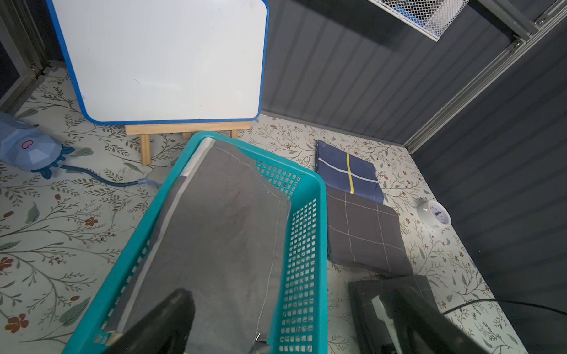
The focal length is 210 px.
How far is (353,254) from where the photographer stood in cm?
45.6

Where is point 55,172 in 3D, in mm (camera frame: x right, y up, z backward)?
(-375, 6, -360)

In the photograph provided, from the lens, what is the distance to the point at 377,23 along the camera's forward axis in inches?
20.97

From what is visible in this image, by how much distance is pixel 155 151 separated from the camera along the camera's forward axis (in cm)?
44.5

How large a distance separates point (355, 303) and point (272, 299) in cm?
18.8

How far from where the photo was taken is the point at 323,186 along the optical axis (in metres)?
0.422

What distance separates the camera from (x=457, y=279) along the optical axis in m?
0.557

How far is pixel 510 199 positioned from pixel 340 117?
56.2 cm

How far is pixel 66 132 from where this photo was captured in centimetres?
40.4

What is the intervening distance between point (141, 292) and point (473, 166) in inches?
37.25

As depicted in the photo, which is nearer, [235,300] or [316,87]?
[235,300]

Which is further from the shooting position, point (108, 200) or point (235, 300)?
point (108, 200)

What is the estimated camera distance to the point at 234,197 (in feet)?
1.123

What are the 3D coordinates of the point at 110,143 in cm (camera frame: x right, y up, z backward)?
(-33.5, 6.1, -42.0)

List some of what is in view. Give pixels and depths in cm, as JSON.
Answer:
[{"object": "teal basket", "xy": [302, 251], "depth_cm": 37.8}, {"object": "folded grey pillowcase", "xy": [224, 234], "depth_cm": 31.4}]

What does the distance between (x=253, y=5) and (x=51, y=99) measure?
429 mm

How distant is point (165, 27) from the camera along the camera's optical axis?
0.329m

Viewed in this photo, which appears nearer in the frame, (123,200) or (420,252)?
(123,200)
